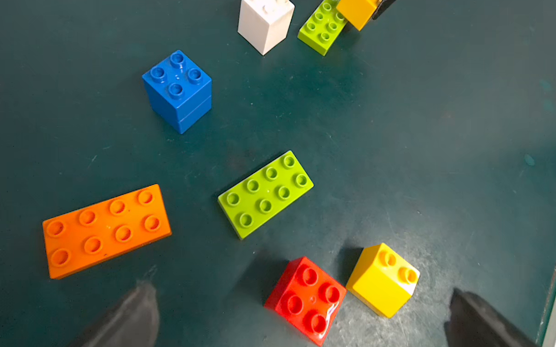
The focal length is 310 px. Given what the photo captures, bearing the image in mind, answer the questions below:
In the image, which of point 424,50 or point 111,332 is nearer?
point 111,332

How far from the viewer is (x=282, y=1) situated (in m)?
0.237

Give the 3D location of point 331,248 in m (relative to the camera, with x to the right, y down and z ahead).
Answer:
(0.040, 0.049, 0.226)

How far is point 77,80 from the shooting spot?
0.752 feet

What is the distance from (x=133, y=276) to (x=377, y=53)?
267 mm

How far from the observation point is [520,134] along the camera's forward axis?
0.966 ft

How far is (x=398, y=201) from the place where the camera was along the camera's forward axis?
0.808ft

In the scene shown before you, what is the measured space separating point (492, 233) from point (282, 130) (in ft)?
0.644

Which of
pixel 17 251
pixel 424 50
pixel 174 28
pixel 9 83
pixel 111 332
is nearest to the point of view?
pixel 111 332

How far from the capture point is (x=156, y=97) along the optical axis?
209 mm

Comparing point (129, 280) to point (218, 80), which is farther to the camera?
point (218, 80)

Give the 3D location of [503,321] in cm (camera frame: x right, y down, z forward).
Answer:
(5.7, 3.4, 7.7)

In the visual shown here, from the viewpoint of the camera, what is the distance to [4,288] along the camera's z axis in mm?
189

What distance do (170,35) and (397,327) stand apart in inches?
10.62

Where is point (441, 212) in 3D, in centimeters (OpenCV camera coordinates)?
(13.6, 2.9, 25.0)

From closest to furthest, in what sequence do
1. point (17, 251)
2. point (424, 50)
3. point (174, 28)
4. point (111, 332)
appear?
point (111, 332)
point (17, 251)
point (174, 28)
point (424, 50)

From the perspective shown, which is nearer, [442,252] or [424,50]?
[442,252]

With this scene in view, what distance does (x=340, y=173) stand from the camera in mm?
244

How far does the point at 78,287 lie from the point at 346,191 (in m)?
0.179

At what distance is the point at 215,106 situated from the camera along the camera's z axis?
0.797 ft

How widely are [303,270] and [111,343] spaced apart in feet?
0.369

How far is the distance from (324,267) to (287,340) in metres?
0.047

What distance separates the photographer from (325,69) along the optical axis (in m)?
0.273
